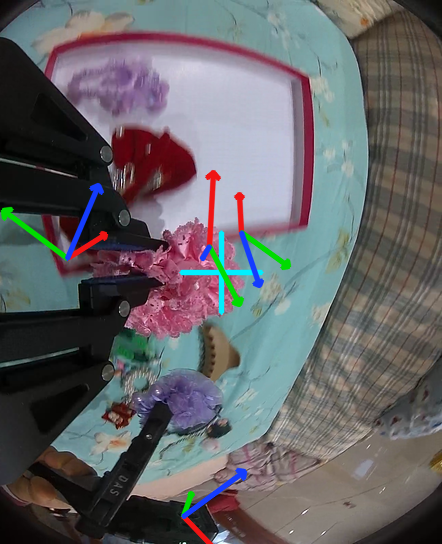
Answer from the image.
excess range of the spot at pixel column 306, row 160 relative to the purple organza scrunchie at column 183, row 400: 3 inches
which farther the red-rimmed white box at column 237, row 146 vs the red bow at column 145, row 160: the red-rimmed white box
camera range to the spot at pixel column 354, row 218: 11 inches
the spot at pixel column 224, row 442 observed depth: 17 inches
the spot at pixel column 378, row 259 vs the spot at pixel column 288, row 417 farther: the spot at pixel column 288, row 417
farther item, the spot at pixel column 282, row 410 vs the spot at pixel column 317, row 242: the spot at pixel column 282, row 410
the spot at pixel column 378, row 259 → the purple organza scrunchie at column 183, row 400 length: 14 inches
